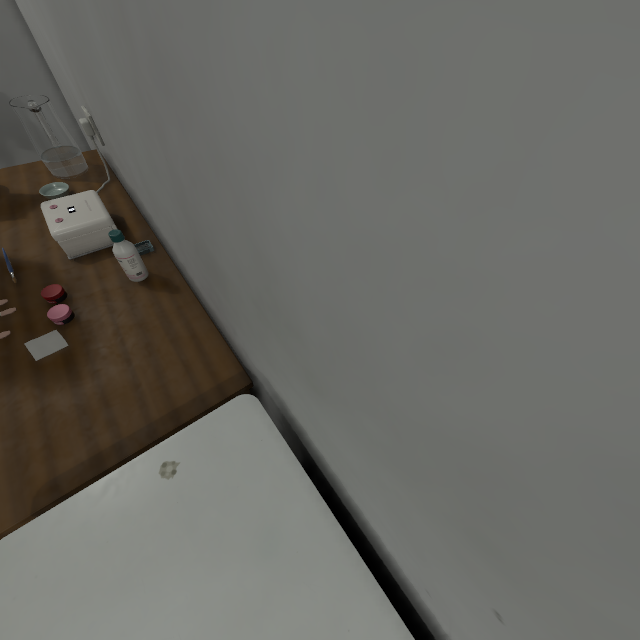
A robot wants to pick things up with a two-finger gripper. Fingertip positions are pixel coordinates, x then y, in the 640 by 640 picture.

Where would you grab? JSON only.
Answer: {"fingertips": [[48, 325], [78, 308]]}

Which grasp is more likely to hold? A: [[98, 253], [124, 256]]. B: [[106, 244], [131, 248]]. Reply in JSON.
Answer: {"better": "B", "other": "misses"}

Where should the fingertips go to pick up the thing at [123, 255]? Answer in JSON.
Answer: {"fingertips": [[109, 248], [133, 241]]}

